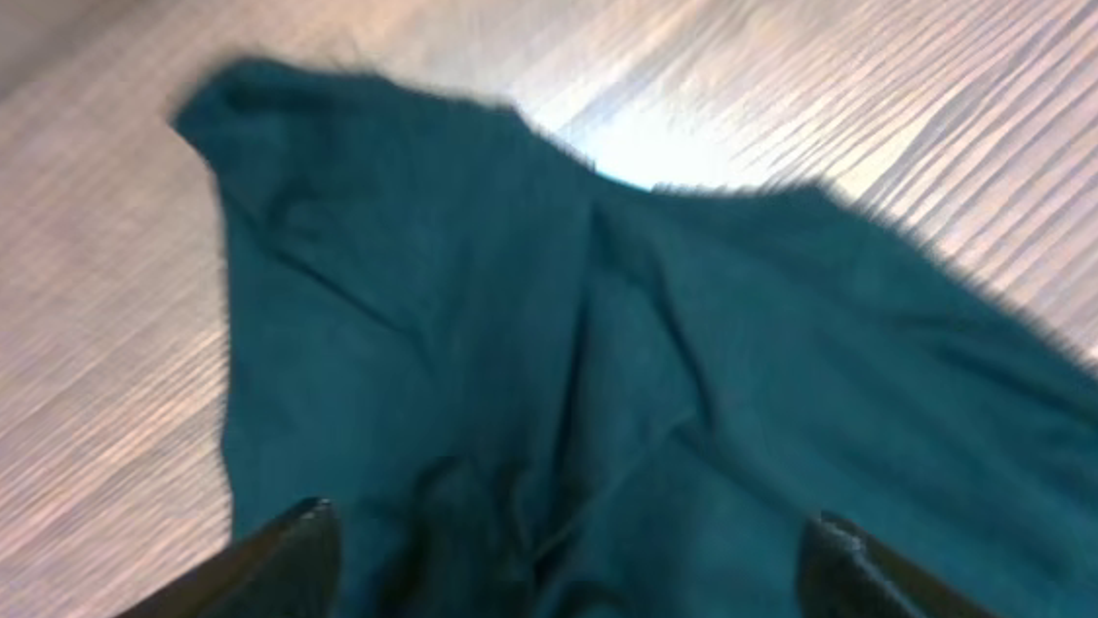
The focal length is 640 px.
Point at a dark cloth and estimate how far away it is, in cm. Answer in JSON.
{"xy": [582, 373], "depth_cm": 26.0}
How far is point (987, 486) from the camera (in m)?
0.26
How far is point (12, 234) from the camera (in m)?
0.26
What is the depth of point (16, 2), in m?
0.24
